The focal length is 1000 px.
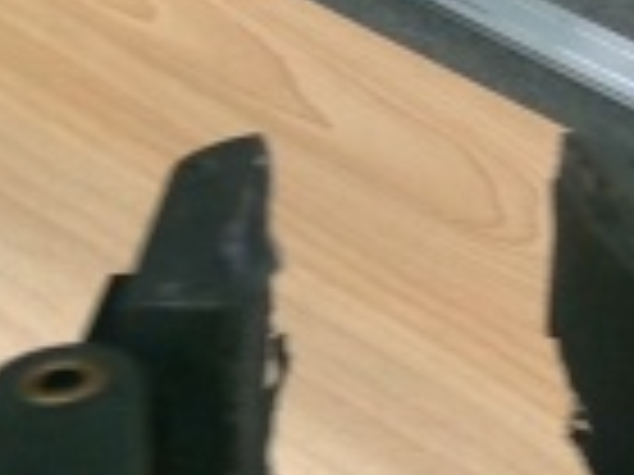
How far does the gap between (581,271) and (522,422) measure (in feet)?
0.696

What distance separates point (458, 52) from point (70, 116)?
908 mm

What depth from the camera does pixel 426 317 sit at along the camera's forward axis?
0.314 metres

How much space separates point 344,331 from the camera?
31.2cm

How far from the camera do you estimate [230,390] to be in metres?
0.077

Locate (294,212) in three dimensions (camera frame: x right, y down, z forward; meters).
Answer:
(-0.007, -0.009, 0.334)

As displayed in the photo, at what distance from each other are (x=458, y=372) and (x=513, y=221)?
5.8 centimetres

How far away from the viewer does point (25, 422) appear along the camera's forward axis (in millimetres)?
66

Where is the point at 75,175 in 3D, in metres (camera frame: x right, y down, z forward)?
(-0.083, -0.022, 0.342)

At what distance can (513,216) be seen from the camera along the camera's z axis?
1.090 feet

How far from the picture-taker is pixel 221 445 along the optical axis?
78 millimetres

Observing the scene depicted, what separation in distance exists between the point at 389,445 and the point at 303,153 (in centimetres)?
10.7

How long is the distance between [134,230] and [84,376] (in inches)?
10.31

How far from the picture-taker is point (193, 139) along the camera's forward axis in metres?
0.348

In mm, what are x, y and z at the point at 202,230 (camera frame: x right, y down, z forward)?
(-10, -1, 88)

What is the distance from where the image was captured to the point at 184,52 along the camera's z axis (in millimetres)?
370

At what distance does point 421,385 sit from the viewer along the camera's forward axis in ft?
0.992

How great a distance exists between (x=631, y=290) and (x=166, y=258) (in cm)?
3.9
